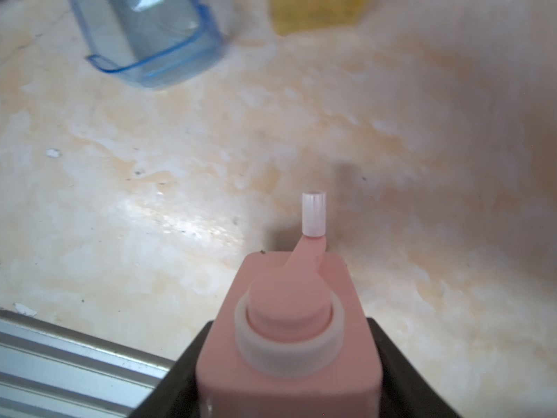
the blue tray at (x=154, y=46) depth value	5.2 inches.
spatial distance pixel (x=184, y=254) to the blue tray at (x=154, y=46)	4.5 inches.
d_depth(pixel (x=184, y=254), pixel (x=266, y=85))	0.9 inches.
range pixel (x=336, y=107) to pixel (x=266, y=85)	1.7 inches.
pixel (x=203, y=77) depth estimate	5.3 inches.
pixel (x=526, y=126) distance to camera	5.4 inches.
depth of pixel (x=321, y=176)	5.8 inches.
